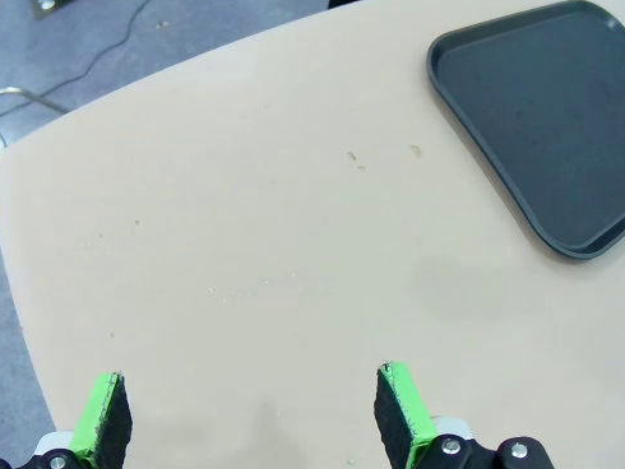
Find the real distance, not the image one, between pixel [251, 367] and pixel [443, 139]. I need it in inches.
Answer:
It comes to 10.4 in.
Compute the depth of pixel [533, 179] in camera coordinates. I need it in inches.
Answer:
15.8 in, roughly.
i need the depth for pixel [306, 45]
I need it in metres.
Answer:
0.447 m, roughly.
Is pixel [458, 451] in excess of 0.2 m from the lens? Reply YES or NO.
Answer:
NO
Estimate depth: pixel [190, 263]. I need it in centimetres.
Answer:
I'd estimate 36.6 cm.
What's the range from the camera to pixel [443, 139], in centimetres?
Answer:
Close to 41.5 cm.
